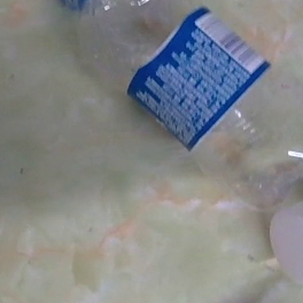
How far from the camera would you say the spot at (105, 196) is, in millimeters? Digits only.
224
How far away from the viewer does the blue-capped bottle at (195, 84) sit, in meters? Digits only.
0.191
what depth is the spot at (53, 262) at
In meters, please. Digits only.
0.210
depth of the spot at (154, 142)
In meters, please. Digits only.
0.239
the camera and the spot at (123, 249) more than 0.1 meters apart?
yes
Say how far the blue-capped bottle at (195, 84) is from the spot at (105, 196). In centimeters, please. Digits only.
7.4
